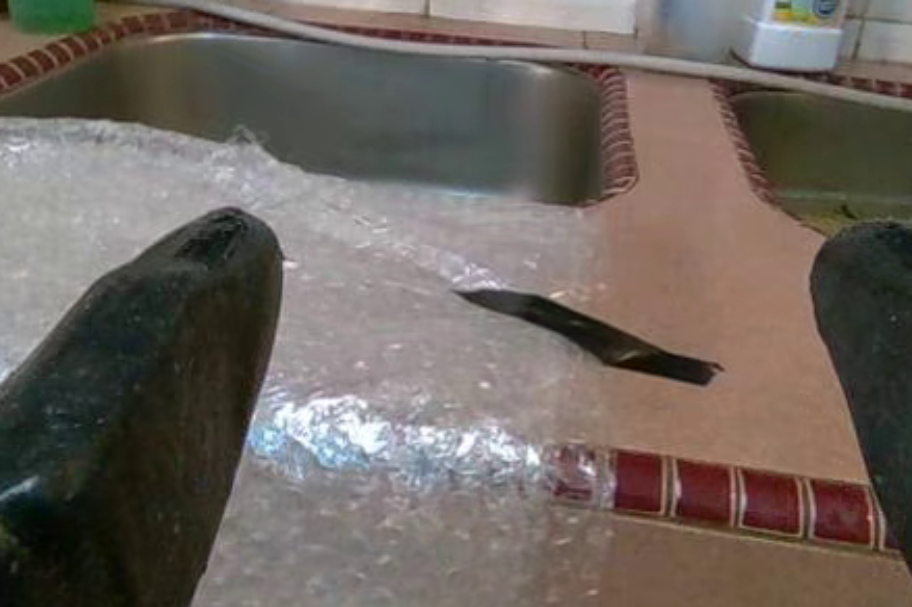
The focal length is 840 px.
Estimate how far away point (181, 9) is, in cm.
72.8
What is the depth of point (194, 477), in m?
0.076
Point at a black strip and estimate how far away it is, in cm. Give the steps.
Pixel: (588, 333)
Endpoints: (470, 289), (710, 383)
Span in the image = sqrt((710 - 470)**2 + (383 - 289)**2) = 258 px
Real span ~ 8.9 cm
Distance = focal length * real span / span in the image = 840 * 8.9 / 258 = 29.0 cm
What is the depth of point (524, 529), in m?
0.242
